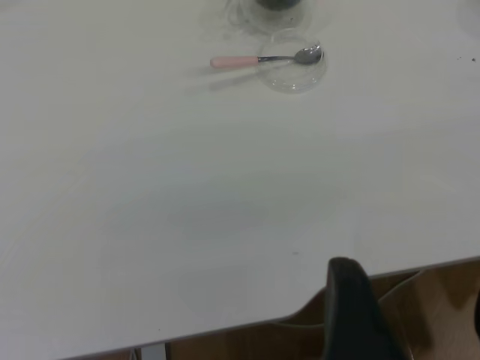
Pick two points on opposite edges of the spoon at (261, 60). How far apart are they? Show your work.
Physical span: about 14.1 cm
Endpoints: (212, 67), (323, 53)
Span in the image = sqrt((323 - 212)^2 + (67 - 53)^2) = 112 px
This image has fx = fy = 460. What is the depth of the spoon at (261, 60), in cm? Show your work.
Depth = focal length * physical span / span in the image = 460 * 14.1 / 112 = 57.9 cm
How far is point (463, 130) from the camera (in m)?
0.532
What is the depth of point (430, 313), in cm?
124.0
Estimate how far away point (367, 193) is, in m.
0.501
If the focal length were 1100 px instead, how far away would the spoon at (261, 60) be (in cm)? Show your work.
Depth = focal length * physical span / span in the image = 1100 * 14.1 / 112 = 138.5 cm
